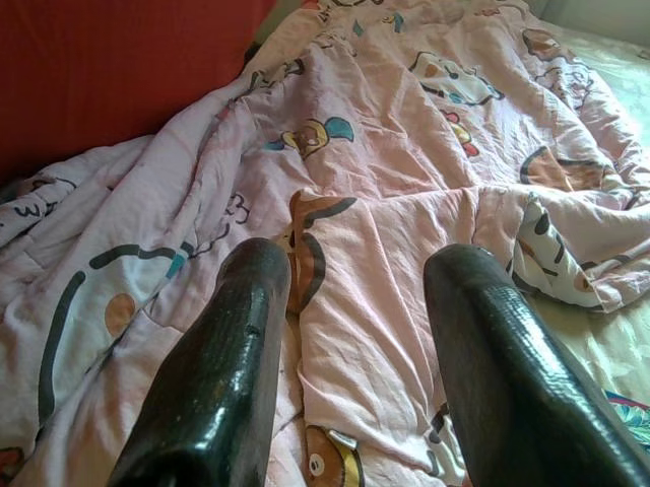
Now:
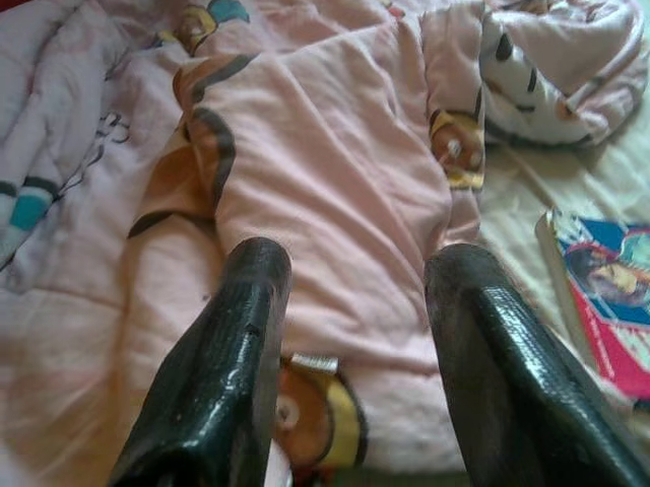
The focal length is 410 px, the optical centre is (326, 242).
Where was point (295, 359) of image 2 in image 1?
[331, 433]
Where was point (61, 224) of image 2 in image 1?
[193, 282]
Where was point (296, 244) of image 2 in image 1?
[348, 352]
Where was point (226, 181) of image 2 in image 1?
[314, 295]
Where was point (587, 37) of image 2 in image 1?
[619, 223]
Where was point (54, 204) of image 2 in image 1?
[188, 260]
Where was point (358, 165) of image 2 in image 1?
[404, 302]
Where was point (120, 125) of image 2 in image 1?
[242, 208]
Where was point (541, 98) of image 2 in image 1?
[564, 269]
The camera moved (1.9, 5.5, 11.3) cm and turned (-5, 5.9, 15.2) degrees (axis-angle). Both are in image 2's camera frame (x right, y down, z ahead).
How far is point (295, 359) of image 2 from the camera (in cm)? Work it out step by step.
In image 1: (331, 433)
Lens distortion: small
With the camera's turn undone = (331, 433) rotated by (5, -5.9, -15.2) degrees = (333, 389)
Disparity in x = 333 − 295 = 38 px
Pixels from centre = 333 − 326 = 7 px
Depth = (focal length × move right − pixels from centre × move ahead) / disparity = (410 × 1.9 − 7 × 11.3) / 38 = (779 − 79.1) / 38 = 699.9 / 38 = 18.4 cm
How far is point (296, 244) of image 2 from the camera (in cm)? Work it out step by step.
In image 1: (348, 352)
Lens distortion: small
With the camera's turn undone = (348, 352) rotated by (5, -5.9, -15.2) degrees = (329, 311)
Disparity in y = 311 − 244 = 67 px
Pixels from centre = 311 − 242 = 69 px
Depth = (focal length × move down − pixels from centre × move ahead) / disparity = (410 × 5.5 − 69 × 11.3) / 67 = (2255 − 779.7) / 67 = 1475.3 / 67 = 22.0 cm
